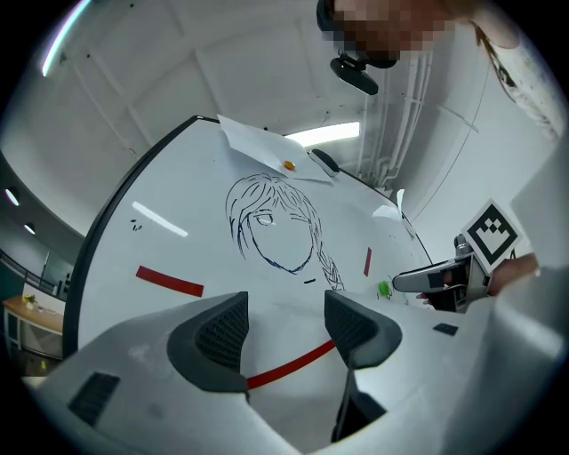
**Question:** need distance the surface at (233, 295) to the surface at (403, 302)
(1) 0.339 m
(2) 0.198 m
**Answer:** 1

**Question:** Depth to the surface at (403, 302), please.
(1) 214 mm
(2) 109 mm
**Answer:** 1

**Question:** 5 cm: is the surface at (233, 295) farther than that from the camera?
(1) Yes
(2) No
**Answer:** 1

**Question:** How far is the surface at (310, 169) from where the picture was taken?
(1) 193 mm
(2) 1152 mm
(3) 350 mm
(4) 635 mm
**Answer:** 3

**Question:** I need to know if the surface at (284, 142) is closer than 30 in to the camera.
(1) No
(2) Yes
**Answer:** 2

